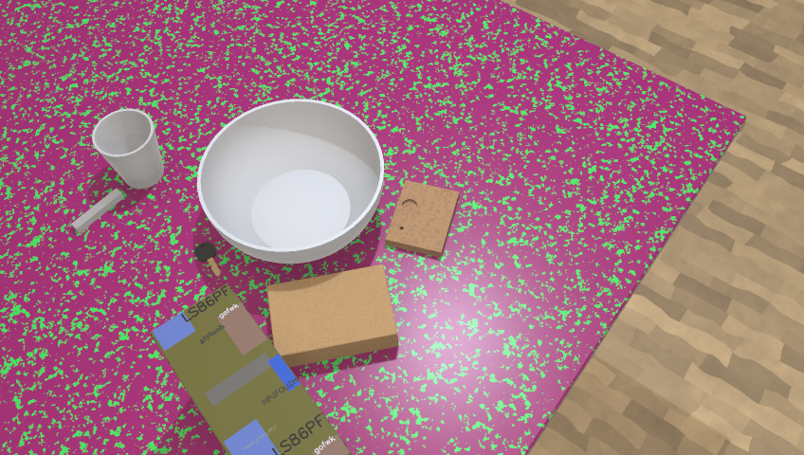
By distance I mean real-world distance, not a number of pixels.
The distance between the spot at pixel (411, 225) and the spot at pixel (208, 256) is 9.2 inches.
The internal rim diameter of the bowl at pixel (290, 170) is 7.7 inches.
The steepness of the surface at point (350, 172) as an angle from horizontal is 48°.
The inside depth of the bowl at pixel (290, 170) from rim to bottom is 3.1 inches.
